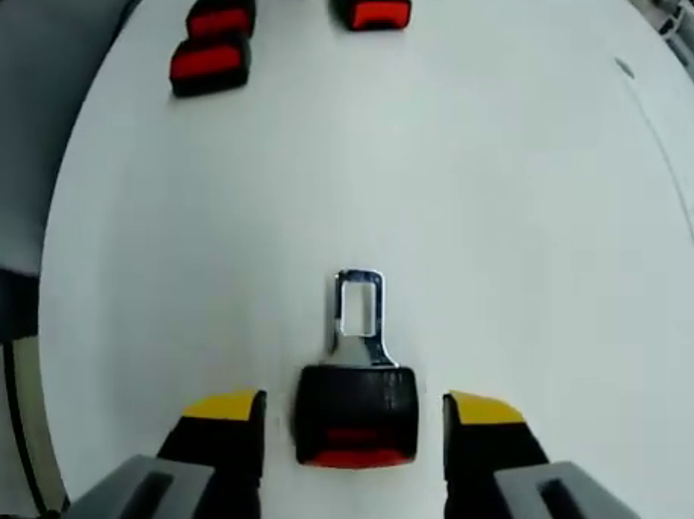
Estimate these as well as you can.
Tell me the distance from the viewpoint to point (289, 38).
197 mm
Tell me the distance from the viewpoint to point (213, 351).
141 mm
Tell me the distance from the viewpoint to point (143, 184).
160 mm
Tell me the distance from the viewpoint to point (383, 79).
190 mm
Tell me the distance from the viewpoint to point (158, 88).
179 mm
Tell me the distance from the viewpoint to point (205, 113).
174 mm
